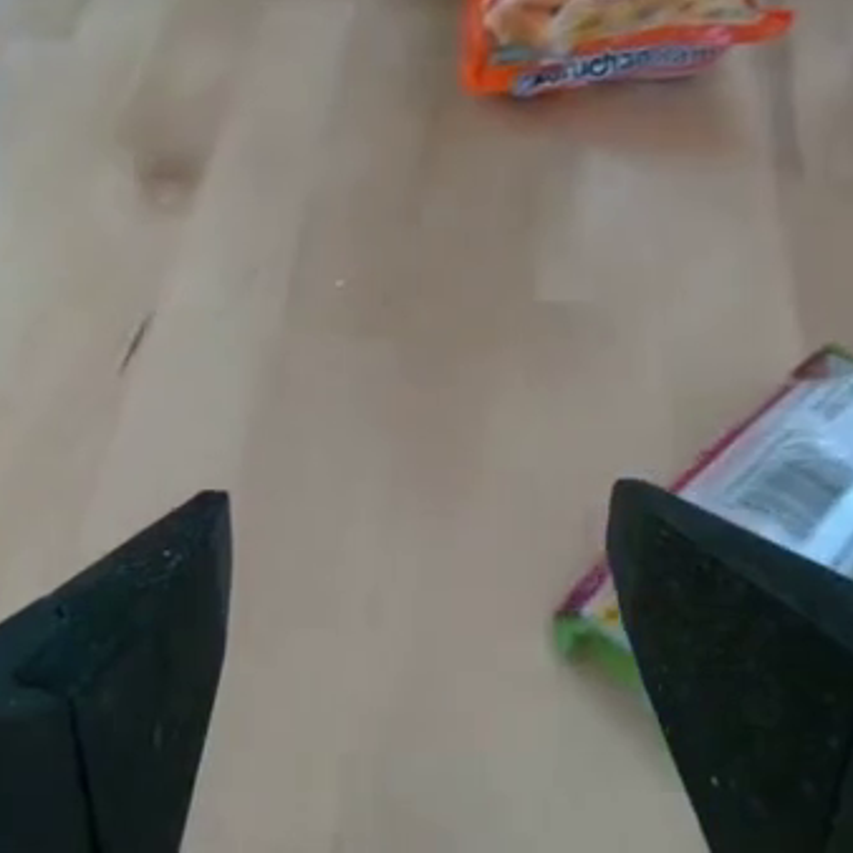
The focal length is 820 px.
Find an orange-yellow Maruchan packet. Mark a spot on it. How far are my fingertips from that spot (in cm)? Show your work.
Where the fingertips would meet: at (412, 537), depth ≈ 10.9 cm
Orange-yellow Maruchan packet: at (614, 11), depth ≈ 35.0 cm
Forward = object depth - fingertip depth = 35.0 - 10.9 = 24.1 cm
Right of the fingertips ≈ 11.1 cm
Down from the fingertips ≈ -18.5 cm
Distance = √(forward² + right² + down²) = √(24.1² + 11.1² + (-18.5)²) = 32.3 cm
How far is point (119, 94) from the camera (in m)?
0.385
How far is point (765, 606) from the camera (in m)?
0.071
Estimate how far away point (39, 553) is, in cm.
25.6
